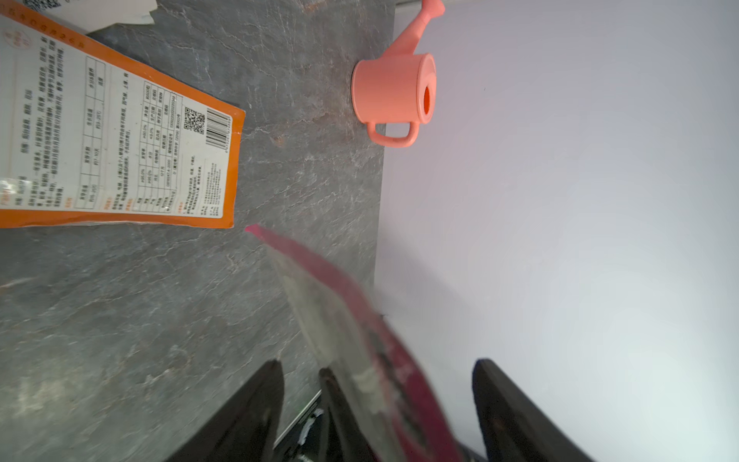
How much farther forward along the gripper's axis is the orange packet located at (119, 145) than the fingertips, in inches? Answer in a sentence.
The approach-axis offset between the TCP and the orange packet located at (119, 145) is 4.9 in.

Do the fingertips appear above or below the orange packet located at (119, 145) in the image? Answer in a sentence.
In the image, the fingertips are below the orange packet located at (119, 145).

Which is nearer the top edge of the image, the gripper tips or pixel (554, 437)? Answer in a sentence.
The gripper tips are closer to the top edge than pixel (554, 437).

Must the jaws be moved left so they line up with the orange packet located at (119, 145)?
Yes.

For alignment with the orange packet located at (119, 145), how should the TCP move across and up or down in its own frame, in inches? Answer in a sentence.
In the end effector's frame, pointing the fingers straight at the orange packet located at (119, 145) calls for a shift of 7.0 in left and 2.1 in up.

